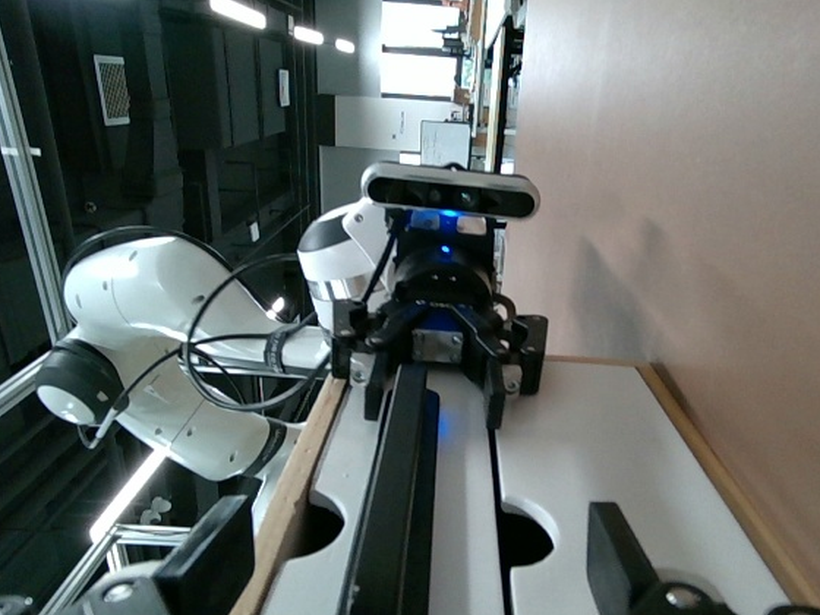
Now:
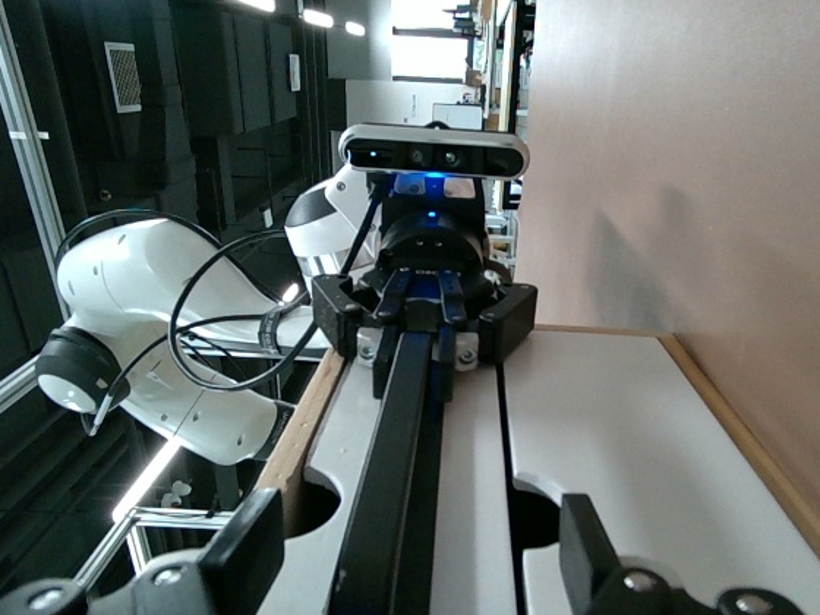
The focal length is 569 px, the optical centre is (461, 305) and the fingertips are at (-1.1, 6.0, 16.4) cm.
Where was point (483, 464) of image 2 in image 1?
[474, 489]
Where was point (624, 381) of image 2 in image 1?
[605, 409]
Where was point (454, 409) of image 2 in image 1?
[447, 436]
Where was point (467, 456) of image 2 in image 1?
[459, 481]
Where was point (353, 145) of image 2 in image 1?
[375, 183]
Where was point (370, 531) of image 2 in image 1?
[378, 551]
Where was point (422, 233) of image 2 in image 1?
[437, 267]
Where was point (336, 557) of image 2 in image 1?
[343, 574]
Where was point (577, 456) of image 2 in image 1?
[560, 481]
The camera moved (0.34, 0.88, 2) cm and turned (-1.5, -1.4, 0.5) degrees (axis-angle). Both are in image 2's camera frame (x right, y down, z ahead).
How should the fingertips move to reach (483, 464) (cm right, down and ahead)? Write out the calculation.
Match in image 1: (474, 489)
Lens distortion: small
Without the rotation = (474, 489) rotated by (1.5, 1.4, -0.5) degrees = (489, 473)
Parallax in y = 473 - 464 = 9 px, too small to triangulate
Depth ~ 22.3 cm
Right of the camera = (x - centre x) * depth / focal length = (483 - 461) * 22.3 / 569 = 0.9 cm
Down from the camera = (y - centre y) * depth / focal length = (464 - 305) * 22.3 / 569 = 6.2 cm
Offset = (right, down, depth) - fingertips = (0.9, 6.2, 22.3) - (-1.1, 6.0, 16.4) = (2.0, 0.2, 5.9) cm
Between the fingers? no
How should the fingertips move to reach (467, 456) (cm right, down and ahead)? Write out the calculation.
Match in image 1: (459, 481)
Lens distortion: small
Without the rotation = (459, 481) rotated by (1.5, 1.4, -0.5) degrees = (474, 465)
Parallax in y = 465 - 456 = 9 px, too small to triangulate
Depth ~ 22.7 cm
Right of the camera = (x - centre x) * depth / focal length = (467 - 461) * 22.7 / 569 = 0.2 cm
Down from the camera = (y - centre y) * depth / focal length = (456 - 305) * 22.7 / 569 = 6.0 cm
Offset = (right, down, depth) - fingertips = (0.2, 6.0, 22.7) - (-1.1, 6.0, 16.4) = (1.3, 0.0, 6.3) cm
Between the fingers? no
